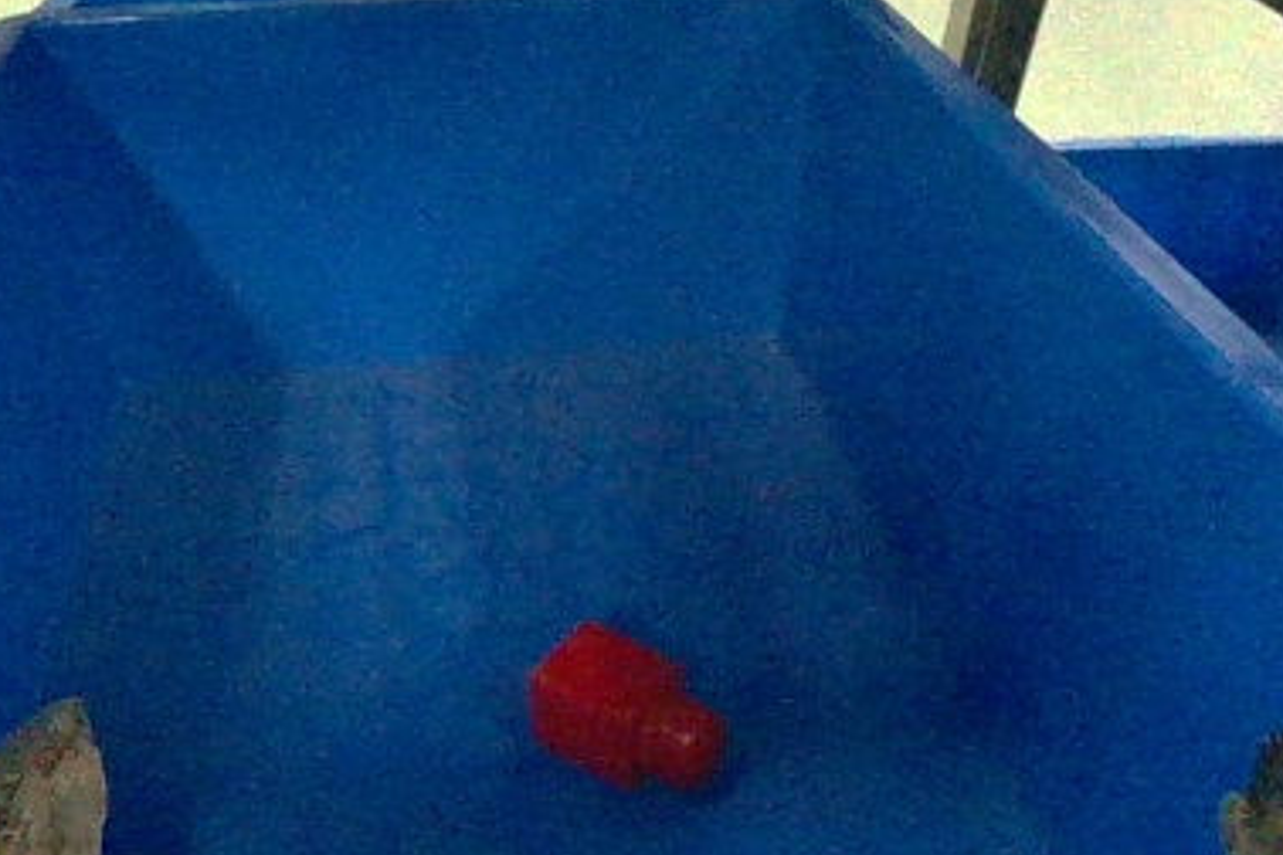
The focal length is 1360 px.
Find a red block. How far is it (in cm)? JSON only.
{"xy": [616, 710], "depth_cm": 41.2}
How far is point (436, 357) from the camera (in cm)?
64.3
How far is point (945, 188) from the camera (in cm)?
45.7
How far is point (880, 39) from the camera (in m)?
0.516
